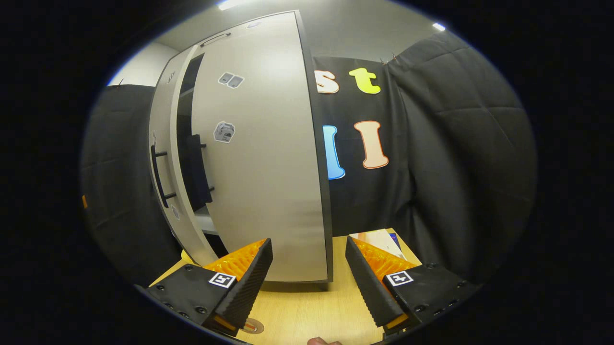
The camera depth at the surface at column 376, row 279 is 6.7cm.
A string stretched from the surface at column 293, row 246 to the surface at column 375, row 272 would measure 26.3cm.
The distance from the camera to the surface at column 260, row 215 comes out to 28.4cm.
